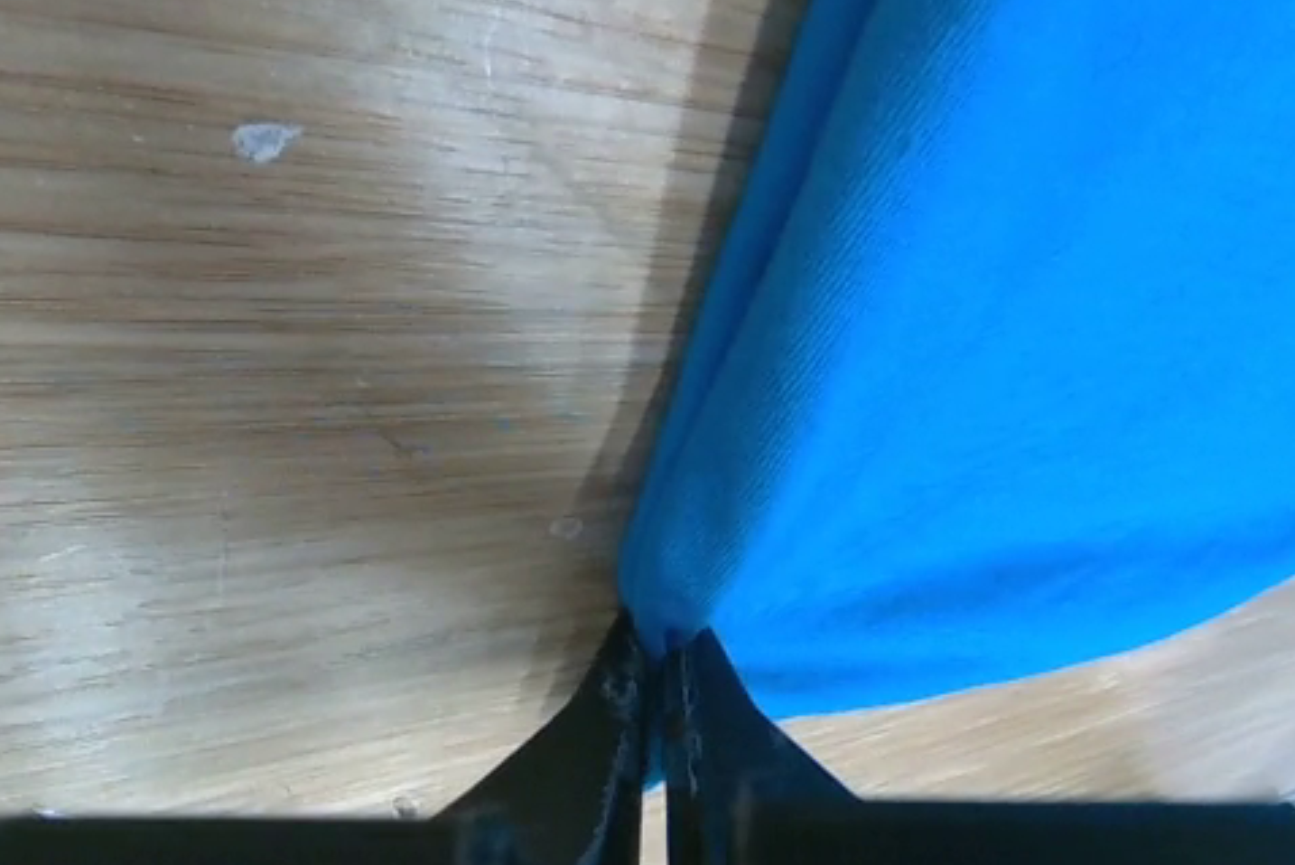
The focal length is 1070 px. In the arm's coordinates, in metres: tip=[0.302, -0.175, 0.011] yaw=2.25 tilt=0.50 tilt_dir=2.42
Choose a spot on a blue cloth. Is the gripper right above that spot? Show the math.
Blue cloth: at (1136, 248)
Where the gripper would land: (661, 634)
Gap right in the picture ≈ 0.065 m
Gap up in the picture ≈ 0.047 m
Picture right, in the arm's axes = (cos(yaw), sin(yaw)) = (cos(2.25), sin(2.25)) = (-0.628, 0.778)
Picture up, in the arm's axes = (-sin(yaw), cos(yaw)) = (-0.778, -0.628)
Move = gap right * picture right + gap up * picture up = 0.065 * (-0.628, 0.778) + 0.047 * (-0.778, -0.628) = (-0.077, 0.021) m
New position = tip + move = (0.302, -0.175) + (-0.077, 0.021) = (0.225, -0.154) m
Length of the move = sqrt((-0.077)^2 + 0.021^2) = 0.080 m
Lined up (within 0.02 m)? 0.080 >= 0.02, so no
